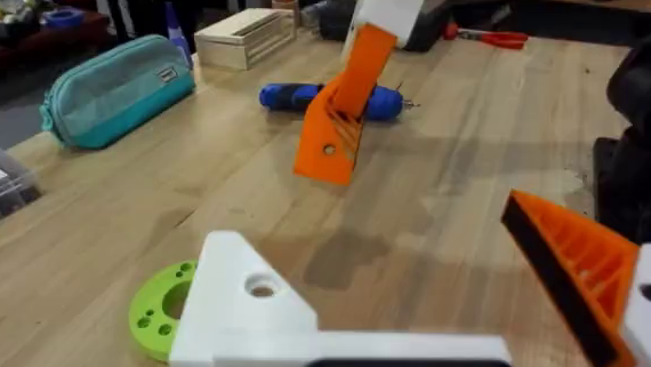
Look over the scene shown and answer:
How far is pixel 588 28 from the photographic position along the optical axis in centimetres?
155.5

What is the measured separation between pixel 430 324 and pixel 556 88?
0.512 m

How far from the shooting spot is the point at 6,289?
0.366m

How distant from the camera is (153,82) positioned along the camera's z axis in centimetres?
62.0

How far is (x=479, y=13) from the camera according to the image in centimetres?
122.7

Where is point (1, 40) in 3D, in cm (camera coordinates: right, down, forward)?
(-96.2, -42.4, 121.0)

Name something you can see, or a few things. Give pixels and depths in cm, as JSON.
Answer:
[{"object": "holder", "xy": [147, 314], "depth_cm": 32.5}]

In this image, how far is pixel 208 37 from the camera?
75.0 centimetres

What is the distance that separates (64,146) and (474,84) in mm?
626

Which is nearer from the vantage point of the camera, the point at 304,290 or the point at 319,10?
the point at 304,290

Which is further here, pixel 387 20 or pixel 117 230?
pixel 117 230

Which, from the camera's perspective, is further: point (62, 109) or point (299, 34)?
point (299, 34)

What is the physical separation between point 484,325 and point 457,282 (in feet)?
0.144

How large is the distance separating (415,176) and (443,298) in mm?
173

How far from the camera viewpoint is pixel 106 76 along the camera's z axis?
557 mm

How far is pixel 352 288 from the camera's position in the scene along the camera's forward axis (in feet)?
1.194

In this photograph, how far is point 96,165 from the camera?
52.1cm

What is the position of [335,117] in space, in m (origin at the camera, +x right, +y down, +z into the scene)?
(0.006, -0.044, 0.274)
